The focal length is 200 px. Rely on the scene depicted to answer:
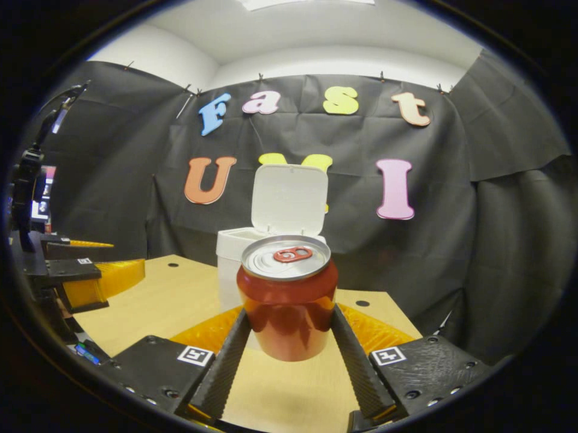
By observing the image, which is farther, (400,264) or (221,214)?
(221,214)

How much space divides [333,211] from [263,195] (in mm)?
413

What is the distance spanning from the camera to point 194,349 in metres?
0.060

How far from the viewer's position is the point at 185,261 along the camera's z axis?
0.895m

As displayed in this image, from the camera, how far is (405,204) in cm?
70.0

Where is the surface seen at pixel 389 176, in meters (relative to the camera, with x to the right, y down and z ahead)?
(0.439, -0.203, 0.740)

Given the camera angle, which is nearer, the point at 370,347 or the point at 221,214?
the point at 370,347

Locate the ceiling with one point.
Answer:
[306, 8]

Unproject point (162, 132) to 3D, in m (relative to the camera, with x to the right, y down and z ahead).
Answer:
(-0.843, -0.641, 0.947)

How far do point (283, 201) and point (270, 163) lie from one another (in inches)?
18.83

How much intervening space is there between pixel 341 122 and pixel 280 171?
0.600 metres

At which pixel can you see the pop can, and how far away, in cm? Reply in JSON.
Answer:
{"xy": [287, 297], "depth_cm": 8.8}

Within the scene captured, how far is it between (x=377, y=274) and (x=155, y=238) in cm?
127.9

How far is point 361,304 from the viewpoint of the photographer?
63.5 centimetres

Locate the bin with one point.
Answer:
[234, 264]

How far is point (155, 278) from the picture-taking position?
24.09 inches

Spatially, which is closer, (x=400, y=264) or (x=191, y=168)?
(x=400, y=264)

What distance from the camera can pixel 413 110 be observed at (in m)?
0.705

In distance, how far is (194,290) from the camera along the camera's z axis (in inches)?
23.43

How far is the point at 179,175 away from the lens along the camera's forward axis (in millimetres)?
990
